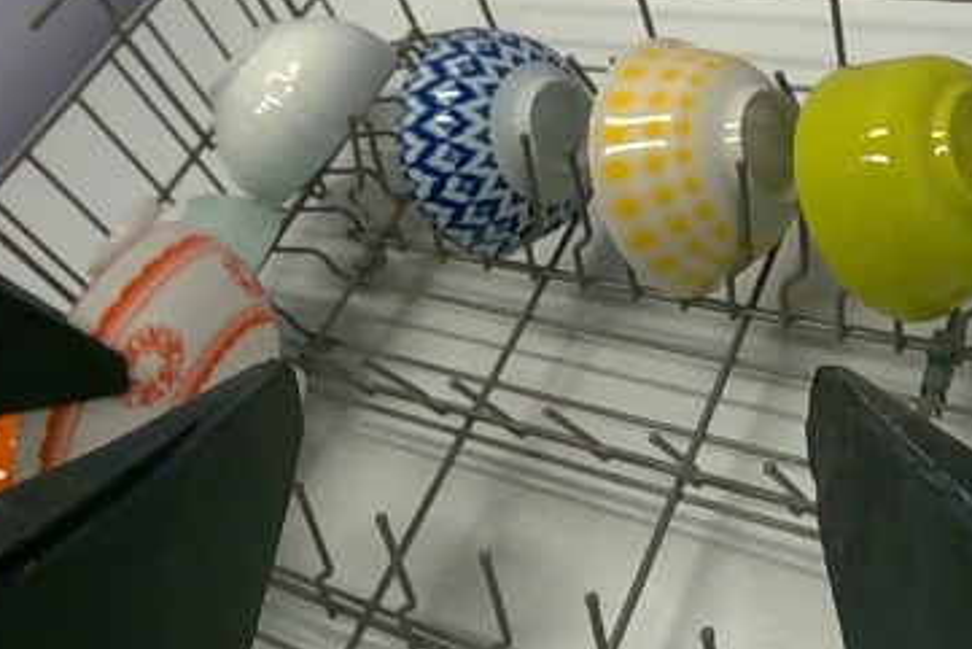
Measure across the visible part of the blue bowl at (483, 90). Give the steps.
Physical span: about 10.8 cm
Opposite edges: (495, 30), (495, 254)
Span in the image = 254 - 30 = 224 px
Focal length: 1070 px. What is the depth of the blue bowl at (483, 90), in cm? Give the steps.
Distance = focal length * physical span / span in the image = 1070 * 10.8 / 224 = 51.6 cm
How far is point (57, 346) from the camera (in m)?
0.317
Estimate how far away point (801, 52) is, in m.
0.628
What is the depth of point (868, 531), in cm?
11.5
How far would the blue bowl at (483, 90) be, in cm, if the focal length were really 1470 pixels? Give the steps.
Distance = focal length * physical span / span in the image = 1470 * 10.8 / 224 = 70.9 cm
